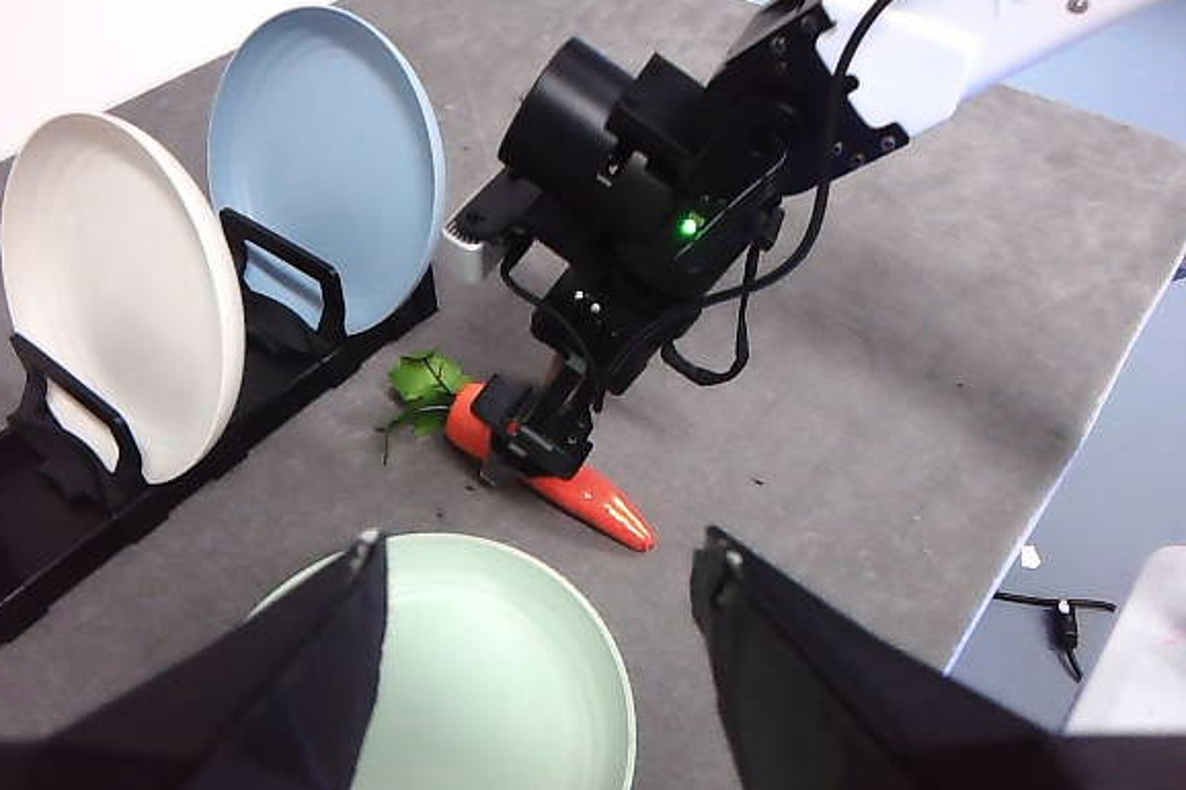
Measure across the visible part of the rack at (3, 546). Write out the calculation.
True size ≈ 13.4 cm
Edge pixels: (20, 335), (163, 520)
Size in the image = √((163 - 20)² + (520 - 335)²) = 234 px
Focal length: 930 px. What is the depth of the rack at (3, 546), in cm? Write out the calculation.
Distance = focal length × true size / size in the image = 930 × 13.4 / 234 = 53.3 cm
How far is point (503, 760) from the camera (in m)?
0.42
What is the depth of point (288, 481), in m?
0.54
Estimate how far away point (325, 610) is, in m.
0.10
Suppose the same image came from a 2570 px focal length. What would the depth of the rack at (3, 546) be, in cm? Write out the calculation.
Distance = focal length × true size / size in the image = 2570 × 13.4 / 234 = 147.2 cm
